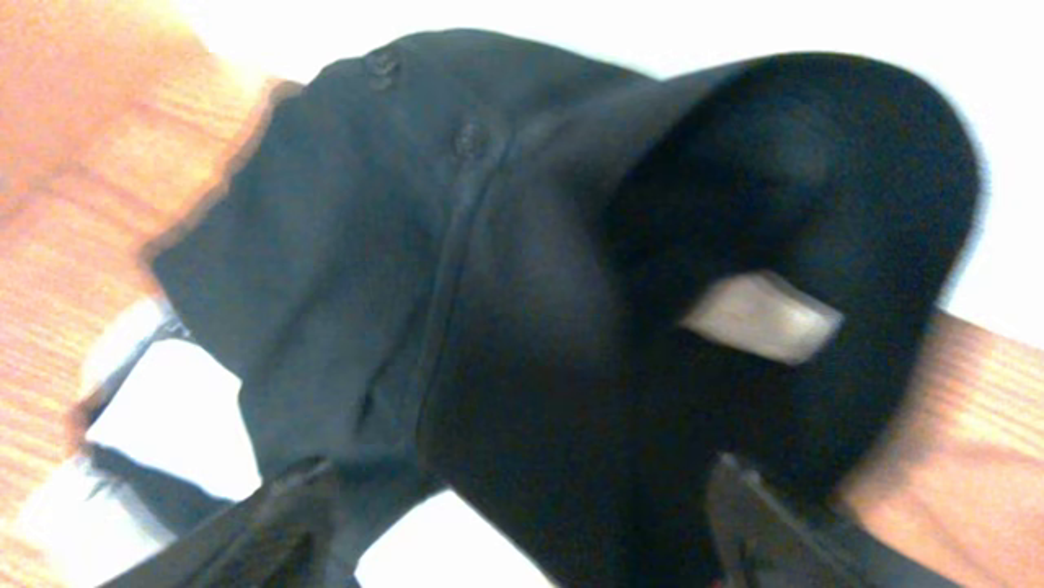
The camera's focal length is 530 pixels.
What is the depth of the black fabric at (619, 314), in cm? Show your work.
True size ~ 22.3 cm
Opposite edges: (164, 285), (922, 334)
Size in pixels = sqrt((922 - 164)**2 + (334 - 285)**2) = 760 px
Depth = focal length * true size / size in pixels = 530 * 22.3 / 760 = 15.6 cm
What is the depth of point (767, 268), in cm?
15.7
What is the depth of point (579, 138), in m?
0.154
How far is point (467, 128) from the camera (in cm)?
17.3
